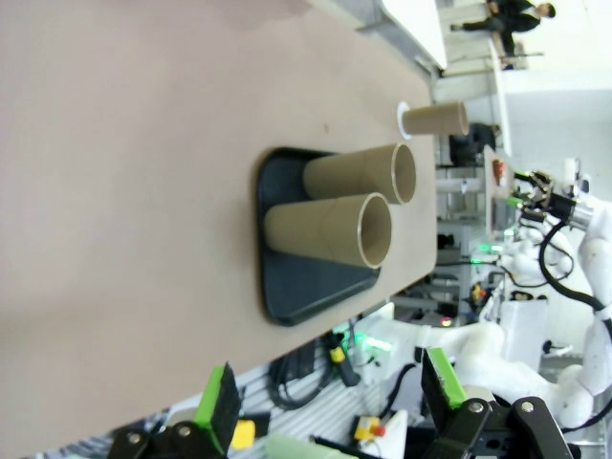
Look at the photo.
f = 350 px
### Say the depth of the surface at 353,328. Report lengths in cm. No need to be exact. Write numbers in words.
ninety-five centimetres

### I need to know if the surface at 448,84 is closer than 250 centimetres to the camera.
no

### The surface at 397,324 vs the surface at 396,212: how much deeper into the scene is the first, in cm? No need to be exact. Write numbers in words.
seventeen centimetres

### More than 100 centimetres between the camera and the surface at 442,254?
yes

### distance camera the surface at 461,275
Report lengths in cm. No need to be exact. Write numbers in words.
two hundred forty-three centimetres

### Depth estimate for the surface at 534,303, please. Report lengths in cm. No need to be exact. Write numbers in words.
one hundred ninety-eight centimetres

